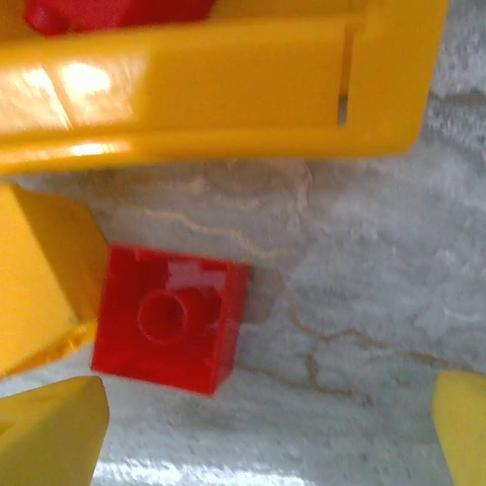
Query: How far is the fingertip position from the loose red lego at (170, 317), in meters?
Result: 0.031 m from the fingertips.
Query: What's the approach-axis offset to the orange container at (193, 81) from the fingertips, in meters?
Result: 0.014 m forward.
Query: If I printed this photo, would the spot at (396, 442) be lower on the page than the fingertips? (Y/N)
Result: Y.
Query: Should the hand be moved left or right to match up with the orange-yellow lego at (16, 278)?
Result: Left, as far as I can tell.
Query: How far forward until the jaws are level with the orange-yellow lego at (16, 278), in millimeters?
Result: The orange-yellow lego at (16, 278) is 10 mm ahead.
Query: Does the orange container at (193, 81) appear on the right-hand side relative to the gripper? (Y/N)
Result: N
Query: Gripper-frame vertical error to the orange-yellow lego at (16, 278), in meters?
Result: Move the gripper 0.025 m up.
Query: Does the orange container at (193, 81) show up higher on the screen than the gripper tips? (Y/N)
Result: Y.
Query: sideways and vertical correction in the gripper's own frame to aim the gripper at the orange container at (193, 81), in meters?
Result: Move the gripper 0.015 m left and 0.068 m up.
